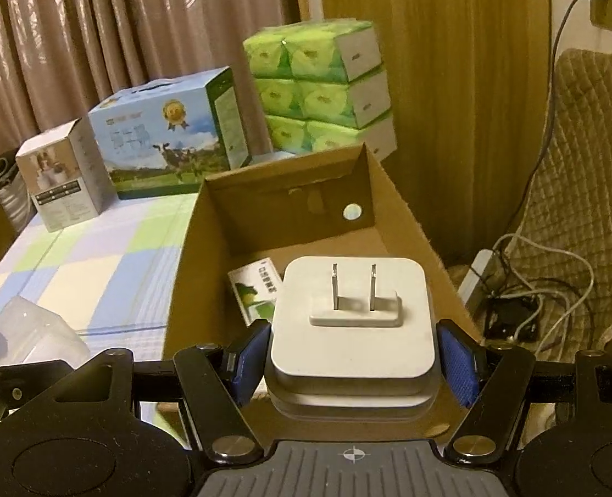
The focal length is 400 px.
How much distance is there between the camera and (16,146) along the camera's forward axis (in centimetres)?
149.5

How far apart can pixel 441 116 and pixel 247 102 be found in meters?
0.429

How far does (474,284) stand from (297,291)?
690mm

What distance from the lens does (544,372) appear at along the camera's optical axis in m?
0.079

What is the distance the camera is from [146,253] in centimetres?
61.7

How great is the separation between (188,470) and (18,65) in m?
1.902

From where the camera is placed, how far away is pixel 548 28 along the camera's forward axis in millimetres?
676

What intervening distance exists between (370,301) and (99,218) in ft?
2.511

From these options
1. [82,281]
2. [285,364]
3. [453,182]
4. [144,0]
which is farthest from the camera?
[144,0]

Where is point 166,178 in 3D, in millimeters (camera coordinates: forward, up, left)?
(735, 127, 263)

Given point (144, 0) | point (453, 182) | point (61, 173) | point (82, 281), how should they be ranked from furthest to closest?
1. point (144, 0)
2. point (453, 182)
3. point (61, 173)
4. point (82, 281)

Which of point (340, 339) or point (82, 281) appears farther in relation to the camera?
point (82, 281)

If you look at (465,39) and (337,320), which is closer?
(337,320)

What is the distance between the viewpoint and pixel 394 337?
0.114 m

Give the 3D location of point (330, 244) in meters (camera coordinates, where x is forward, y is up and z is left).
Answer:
(0.543, 0.006, -0.032)

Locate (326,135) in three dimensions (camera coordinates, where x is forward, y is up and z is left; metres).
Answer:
(0.696, 0.194, -0.033)

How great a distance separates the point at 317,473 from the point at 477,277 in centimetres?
76.5

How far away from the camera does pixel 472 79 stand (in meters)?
0.750

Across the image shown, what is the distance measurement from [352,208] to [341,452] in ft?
1.608

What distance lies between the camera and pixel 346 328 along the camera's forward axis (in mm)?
119

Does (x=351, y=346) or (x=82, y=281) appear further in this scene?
(x=82, y=281)

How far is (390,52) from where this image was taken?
2.328 ft

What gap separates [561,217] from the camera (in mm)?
709
